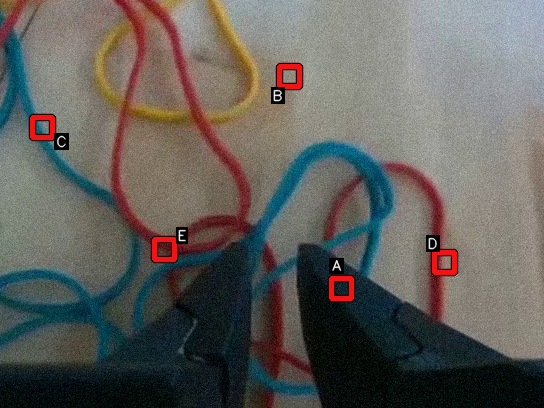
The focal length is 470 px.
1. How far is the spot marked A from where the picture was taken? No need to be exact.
3 in from the camera.
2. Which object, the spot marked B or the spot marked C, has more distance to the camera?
The spot marked B is the farther one.
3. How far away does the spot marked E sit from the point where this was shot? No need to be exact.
Depth: 4 in.
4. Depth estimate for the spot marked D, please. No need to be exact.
6 in.
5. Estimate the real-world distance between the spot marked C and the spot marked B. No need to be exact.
About 3 in, straight-line.
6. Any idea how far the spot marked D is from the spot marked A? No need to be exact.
My estimate is 3 in.
